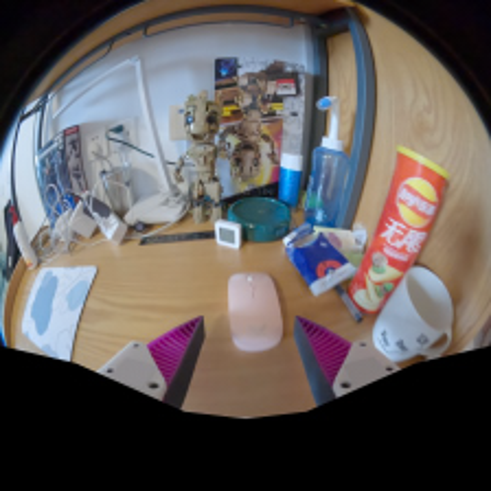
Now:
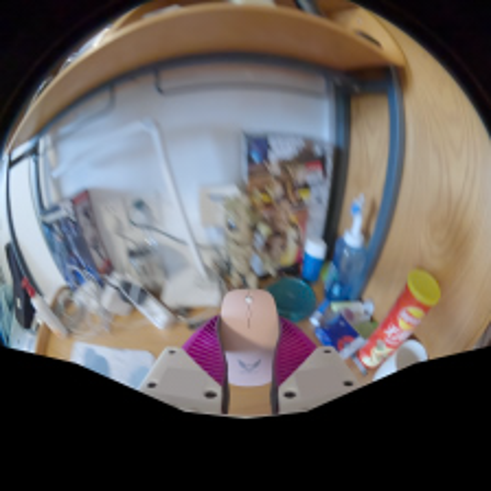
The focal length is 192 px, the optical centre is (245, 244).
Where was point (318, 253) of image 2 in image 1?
[295, 165]
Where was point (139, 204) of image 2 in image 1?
[118, 130]
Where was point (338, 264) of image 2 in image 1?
[317, 176]
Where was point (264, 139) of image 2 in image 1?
[233, 59]
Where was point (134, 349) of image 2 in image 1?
[84, 265]
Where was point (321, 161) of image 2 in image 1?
[293, 78]
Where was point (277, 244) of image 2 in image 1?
[249, 159]
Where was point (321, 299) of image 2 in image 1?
[300, 222]
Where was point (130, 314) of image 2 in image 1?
[92, 235]
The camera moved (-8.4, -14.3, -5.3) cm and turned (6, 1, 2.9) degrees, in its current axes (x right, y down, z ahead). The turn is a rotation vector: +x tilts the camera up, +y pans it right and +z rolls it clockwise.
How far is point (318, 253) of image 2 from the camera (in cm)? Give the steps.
In image 1: (295, 165)
Lens distortion: too large to triangulate
Depth by eye ~ 42.3 cm
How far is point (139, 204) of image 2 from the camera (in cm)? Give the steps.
In image 1: (118, 130)
Lens distortion: too large to triangulate
Depth by eye ~ 41.0 cm
